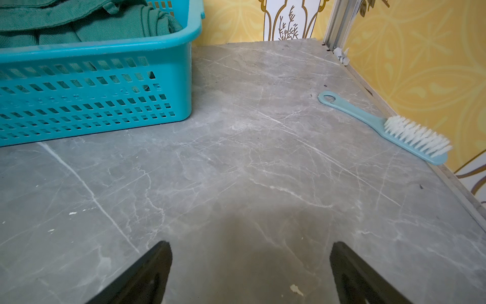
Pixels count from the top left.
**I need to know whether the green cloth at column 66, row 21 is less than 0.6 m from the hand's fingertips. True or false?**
True

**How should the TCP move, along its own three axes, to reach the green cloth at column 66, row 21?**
0.224 m left / 0.129 m up / 0.192 m forward

